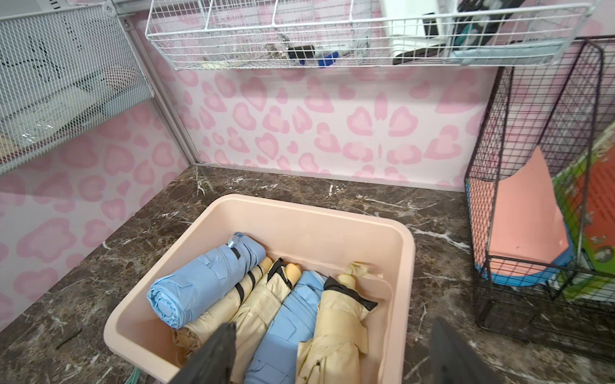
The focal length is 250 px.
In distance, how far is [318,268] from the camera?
392 millimetres

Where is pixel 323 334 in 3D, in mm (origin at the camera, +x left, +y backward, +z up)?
(-20, -294, -160)

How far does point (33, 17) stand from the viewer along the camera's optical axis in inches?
16.25

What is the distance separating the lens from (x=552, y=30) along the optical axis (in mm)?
241

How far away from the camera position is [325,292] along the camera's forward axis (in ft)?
1.10

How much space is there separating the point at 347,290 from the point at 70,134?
1.835ft

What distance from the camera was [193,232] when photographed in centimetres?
34.5

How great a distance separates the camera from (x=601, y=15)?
1.049 feet

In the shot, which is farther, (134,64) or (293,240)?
(134,64)

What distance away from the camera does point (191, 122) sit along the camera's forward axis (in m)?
0.75

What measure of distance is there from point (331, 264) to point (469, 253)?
0.777 ft

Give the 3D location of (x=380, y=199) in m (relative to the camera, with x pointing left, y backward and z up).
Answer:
(-0.163, -0.535, -0.016)

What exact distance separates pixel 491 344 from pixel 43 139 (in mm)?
754

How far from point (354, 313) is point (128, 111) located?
71.6 cm

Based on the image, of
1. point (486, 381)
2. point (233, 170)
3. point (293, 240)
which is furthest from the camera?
point (233, 170)

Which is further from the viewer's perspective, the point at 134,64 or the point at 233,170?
the point at 233,170

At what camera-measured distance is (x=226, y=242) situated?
396mm

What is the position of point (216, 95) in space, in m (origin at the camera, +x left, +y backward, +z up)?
(0.233, -0.658, 0.234)

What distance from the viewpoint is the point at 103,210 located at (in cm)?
63.1

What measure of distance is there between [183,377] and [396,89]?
52.1 centimetres

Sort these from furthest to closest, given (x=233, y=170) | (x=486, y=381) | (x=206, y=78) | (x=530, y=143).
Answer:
(x=233, y=170), (x=206, y=78), (x=530, y=143), (x=486, y=381)

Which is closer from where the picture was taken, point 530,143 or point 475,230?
point 475,230

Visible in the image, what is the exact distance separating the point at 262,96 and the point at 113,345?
51.2cm
